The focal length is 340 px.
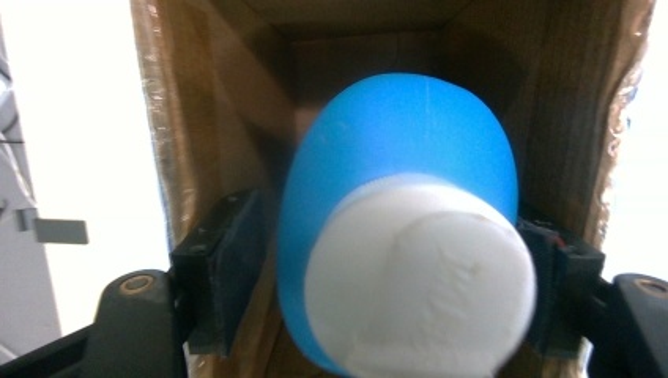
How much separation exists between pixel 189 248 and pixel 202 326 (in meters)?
0.016

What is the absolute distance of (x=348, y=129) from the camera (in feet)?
0.225

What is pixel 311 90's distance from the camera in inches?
8.94

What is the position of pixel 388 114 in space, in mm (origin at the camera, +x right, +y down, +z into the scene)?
(11, -15, 68)

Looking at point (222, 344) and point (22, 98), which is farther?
point (22, 98)

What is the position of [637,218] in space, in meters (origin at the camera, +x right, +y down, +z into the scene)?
(0.212, 0.020, 0.237)

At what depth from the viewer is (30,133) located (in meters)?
0.268

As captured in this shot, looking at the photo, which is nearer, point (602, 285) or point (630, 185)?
point (602, 285)

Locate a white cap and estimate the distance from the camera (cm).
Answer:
(421,287), 5.4 cm

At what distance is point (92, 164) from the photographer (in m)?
0.270

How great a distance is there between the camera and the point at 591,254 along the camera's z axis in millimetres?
64

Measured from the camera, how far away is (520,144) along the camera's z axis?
89mm

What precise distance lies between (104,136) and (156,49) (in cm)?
23.8

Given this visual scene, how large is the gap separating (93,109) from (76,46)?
4.5 cm

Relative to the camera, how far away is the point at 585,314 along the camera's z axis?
6.6cm

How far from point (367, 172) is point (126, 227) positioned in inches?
11.08

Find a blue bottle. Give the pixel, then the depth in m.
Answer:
[394,158], 0.067 m

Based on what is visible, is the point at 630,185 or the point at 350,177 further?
the point at 630,185

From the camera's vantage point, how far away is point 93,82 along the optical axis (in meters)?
0.254
